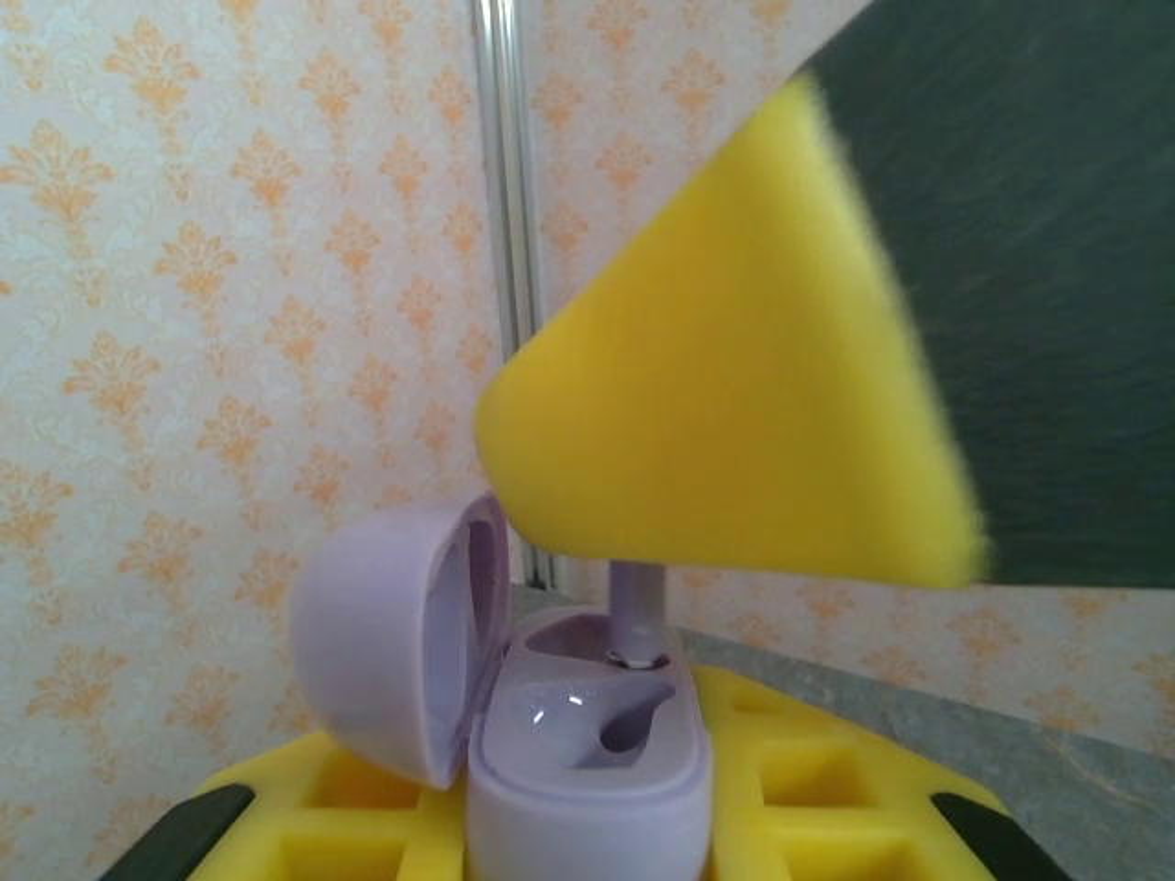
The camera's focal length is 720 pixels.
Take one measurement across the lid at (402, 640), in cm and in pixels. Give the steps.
Actual size: about 2.2 cm
Endpoints: (391, 511), (414, 778)
Apparent size = sqrt((414 - 391)^2 + (778 - 511)^2) = 268 px
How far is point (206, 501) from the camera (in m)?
0.523
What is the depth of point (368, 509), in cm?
66.0
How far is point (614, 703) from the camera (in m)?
0.070
